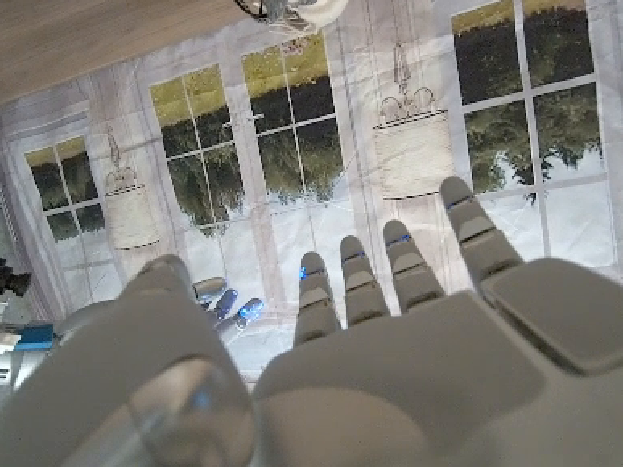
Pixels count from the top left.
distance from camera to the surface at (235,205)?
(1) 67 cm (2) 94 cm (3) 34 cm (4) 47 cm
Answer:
1
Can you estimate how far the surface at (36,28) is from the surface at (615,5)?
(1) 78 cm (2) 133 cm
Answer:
1
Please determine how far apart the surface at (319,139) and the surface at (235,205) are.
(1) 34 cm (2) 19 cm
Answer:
2
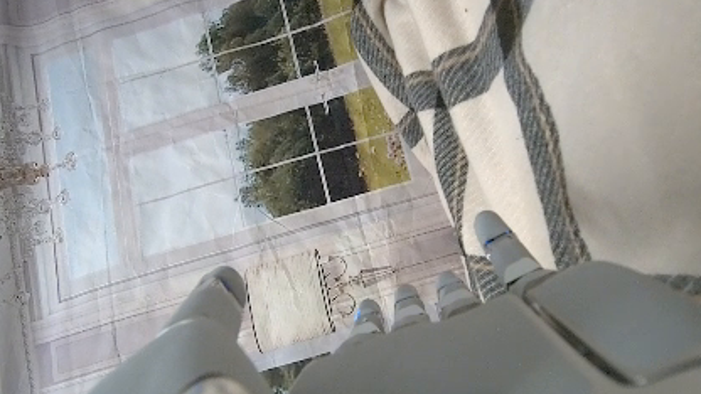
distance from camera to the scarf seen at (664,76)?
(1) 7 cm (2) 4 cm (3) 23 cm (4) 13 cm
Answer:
4
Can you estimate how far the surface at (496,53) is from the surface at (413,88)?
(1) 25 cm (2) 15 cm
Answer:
2
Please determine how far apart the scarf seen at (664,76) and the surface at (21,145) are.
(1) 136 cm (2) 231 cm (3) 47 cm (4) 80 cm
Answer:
4
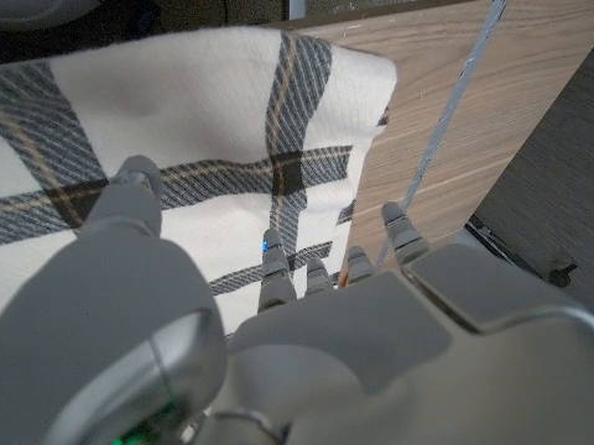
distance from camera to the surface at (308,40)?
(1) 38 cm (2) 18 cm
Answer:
2
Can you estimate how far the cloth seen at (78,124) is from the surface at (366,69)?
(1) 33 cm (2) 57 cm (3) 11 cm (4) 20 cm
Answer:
4
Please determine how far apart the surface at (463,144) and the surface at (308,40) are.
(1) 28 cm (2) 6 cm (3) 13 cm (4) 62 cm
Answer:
1
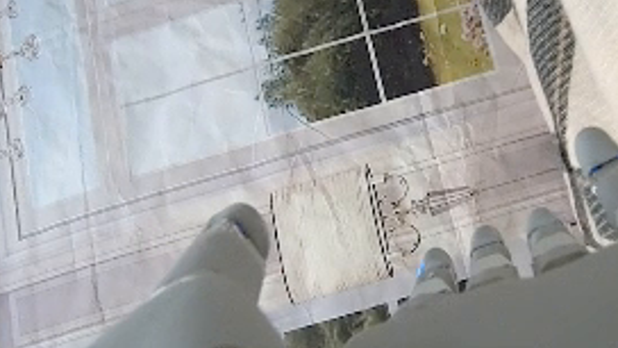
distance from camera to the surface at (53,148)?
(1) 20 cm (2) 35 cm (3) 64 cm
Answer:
3
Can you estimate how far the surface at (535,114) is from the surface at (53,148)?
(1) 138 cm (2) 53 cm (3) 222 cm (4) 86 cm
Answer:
2
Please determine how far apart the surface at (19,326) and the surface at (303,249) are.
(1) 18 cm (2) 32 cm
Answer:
2
